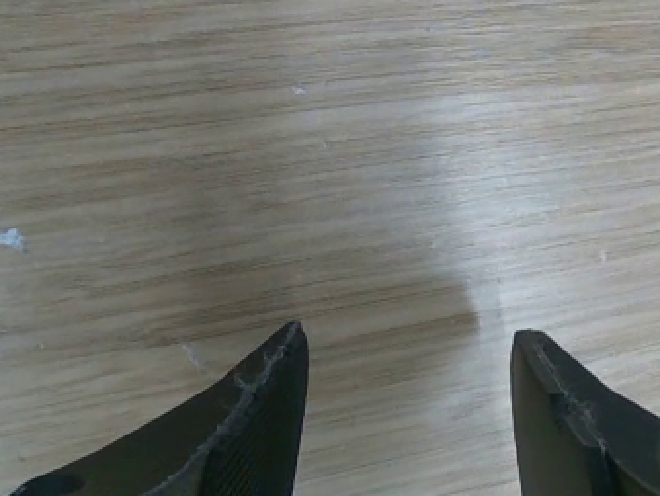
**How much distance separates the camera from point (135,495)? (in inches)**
About 2.9 inches from the camera.

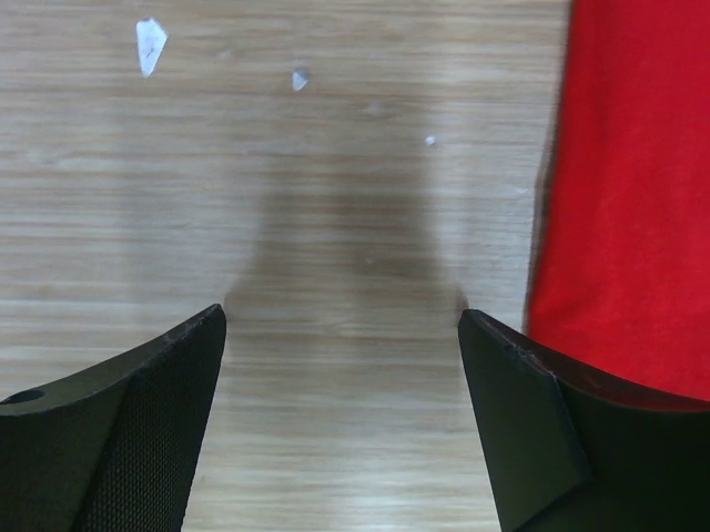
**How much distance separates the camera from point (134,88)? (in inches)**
About 5.4 inches from the camera.

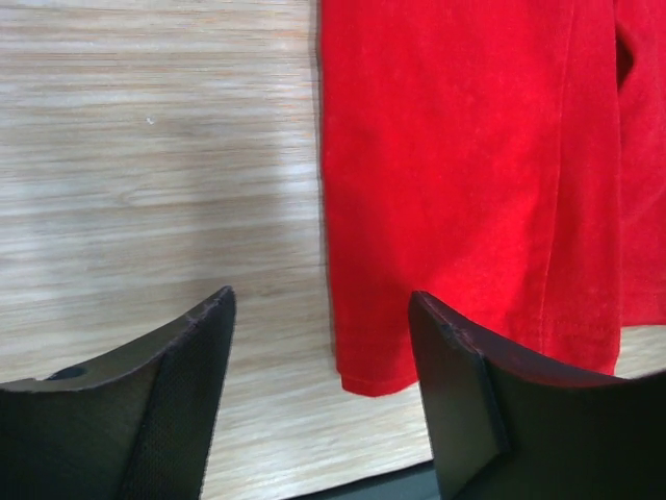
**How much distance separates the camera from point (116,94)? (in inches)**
About 5.2 inches from the camera.

